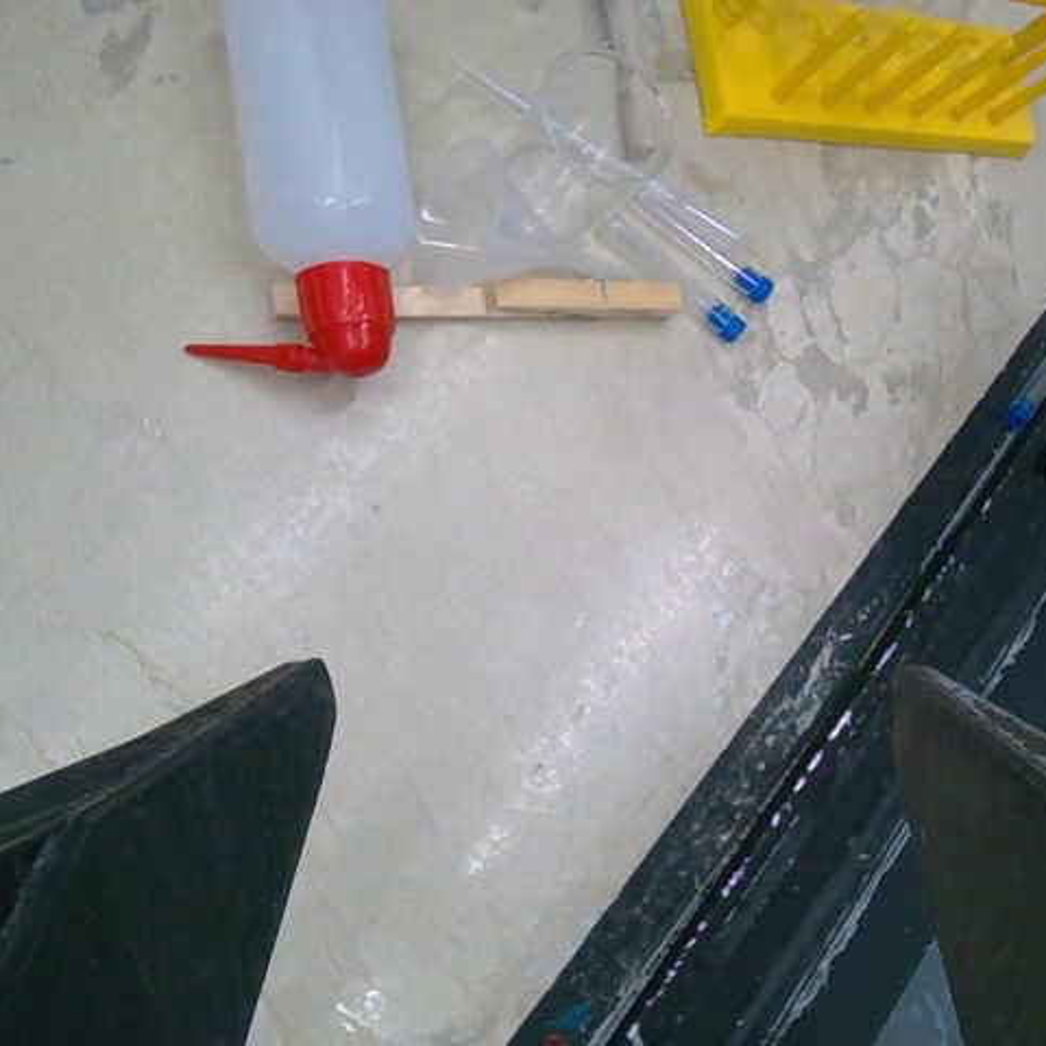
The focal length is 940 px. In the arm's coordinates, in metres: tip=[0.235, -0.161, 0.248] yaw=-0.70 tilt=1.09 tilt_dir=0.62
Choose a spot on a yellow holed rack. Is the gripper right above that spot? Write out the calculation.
Yellow holed rack: at (818, 70)
Going straight down, the gripper lands at: (362, 700)
Error right in the image ≈ 0.208 m
Error up in the image ≈ 0.328 m
Image right, in the arm's axes = (cos(yaw), sin(yaw)) = (cos(-0.70), sin(-0.70)) = (0.765, -0.644)
Image up, in the arm's axes = (-sin(yaw), cos(yaw)) = (0.644, 0.765)
Move = error right * image right + error up * image up = 0.208 * (0.765, -0.644) + 0.328 * (0.644, 0.765) = (0.370, 0.117) m
Target = tip + move = (0.235, -0.161) + (0.370, 0.117) = (0.605, -0.044) m
Length of the move = sqrt(0.370^2 + 0.117^2) = 0.388 m
Lined up (within 0.02 m)? 0.388 >= 0.02, so no
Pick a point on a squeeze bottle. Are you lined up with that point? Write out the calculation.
Squeeze bottle: at (312, 44)
Going straight down, the gripper lands at: (362, 700)
Error right in the image ≈ -0.042 m
Error up in the image ≈ 0.228 m
Image right, in the arm's axes = (cos(yaw), sin(yaw)) = (cos(-0.70), sin(-0.70)) = (0.765, -0.644)
Image up, in the arm's axes = (-sin(yaw), cos(yaw)) = (0.644, 0.765)
Move = error right * image right + error up * image up = -0.042 * (0.765, -0.644) + 0.228 * (0.644, 0.765) = (0.115, 0.201) m
Target = tip + move = (0.235, -0.161) + (0.115, 0.201) = (0.350, 0.040) m
Length of the move = sqrt(0.115^2 + 0.201^2) = 0.232 m
Lined up (within 0.02 m)? 0.232 >= 0.02, so no
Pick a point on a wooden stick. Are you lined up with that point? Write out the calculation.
Wooden stick: at (517, 299)
Going straight down, the gripper lands at: (362, 700)
Error right in the image ≈ 0.050 m
Error up in the image ≈ 0.167 m
Image right, in the arm's axes = (cos(yaw), sin(yaw)) = (cos(-0.70), sin(-0.70)) = (0.765, -0.644)
Image up, in the arm's axes = (-sin(yaw), cos(yaw)) = (0.644, 0.765)
Move = error right * image right + error up * image up = 0.050 * (0.765, -0.644) + 0.167 * (0.644, 0.765) = (0.146, 0.096) m
Target = tip + move = (0.235, -0.161) + (0.146, 0.096) = (0.381, -0.065) m
Length of the move = sqrt(0.146^2 + 0.096^2) = 0.175 m
Lined up (within 0.02 m)? 0.175 >= 0.02, so no
